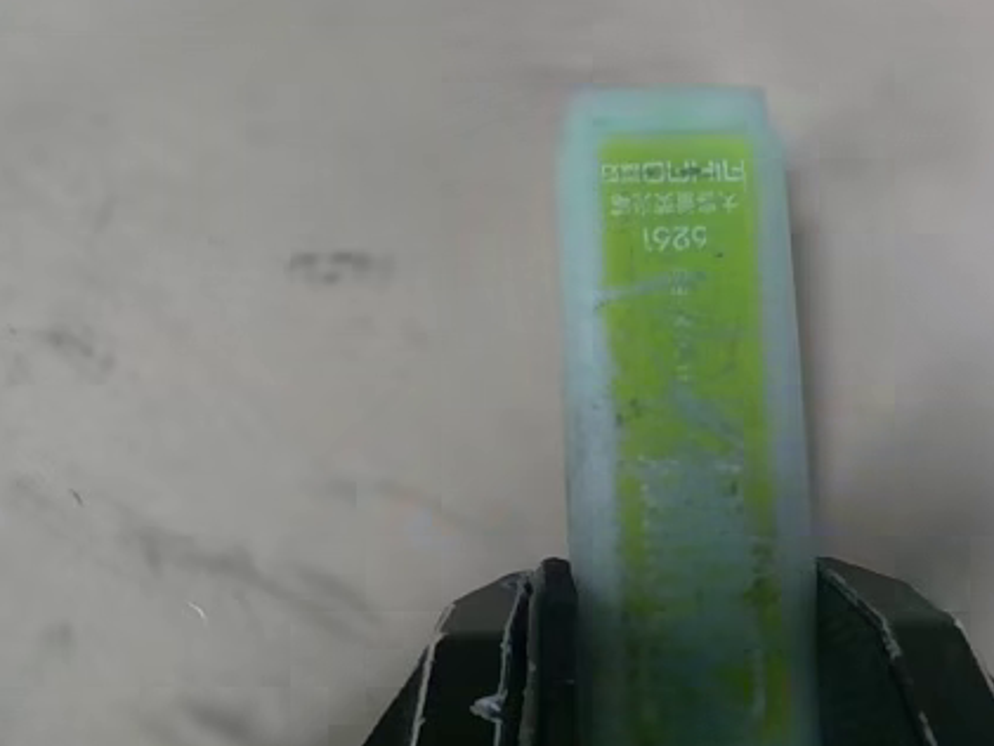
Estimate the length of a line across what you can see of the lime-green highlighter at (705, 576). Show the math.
Actual span ≈ 2.3 cm
Edges: (579, 584), (812, 570)
Apparent span = √((812 − 579)² + (584 − 570)²) = 233 px
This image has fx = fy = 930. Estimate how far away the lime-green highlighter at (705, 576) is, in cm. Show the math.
Depth = focal length × actual span / apparent span = 930 × 2.3 / 233 = 9.2 cm
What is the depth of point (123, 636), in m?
0.107
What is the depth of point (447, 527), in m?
0.111
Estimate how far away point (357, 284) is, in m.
0.118
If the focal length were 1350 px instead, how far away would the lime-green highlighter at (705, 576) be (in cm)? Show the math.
Depth = focal length × actual span / apparent span = 1350 × 2.3 / 233 = 13.3 cm
